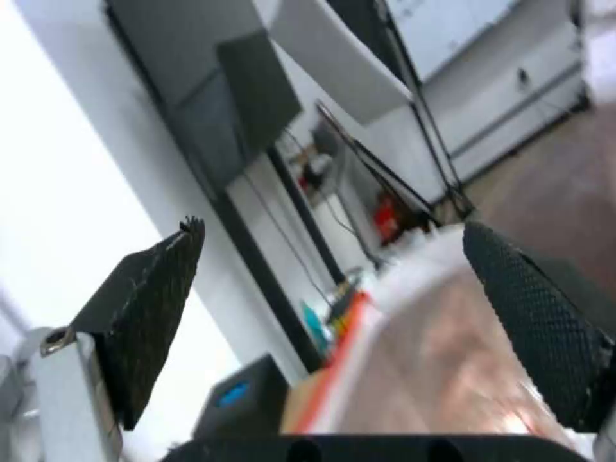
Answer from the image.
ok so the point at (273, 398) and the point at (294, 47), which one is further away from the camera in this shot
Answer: The point at (294, 47) sits farther back.
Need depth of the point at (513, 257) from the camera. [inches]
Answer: Close to 3.7 inches.
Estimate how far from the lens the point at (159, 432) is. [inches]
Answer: That's 37.2 inches.
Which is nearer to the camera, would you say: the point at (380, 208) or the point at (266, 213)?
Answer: The point at (266, 213) is in front.
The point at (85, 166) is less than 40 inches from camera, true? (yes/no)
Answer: Yes.
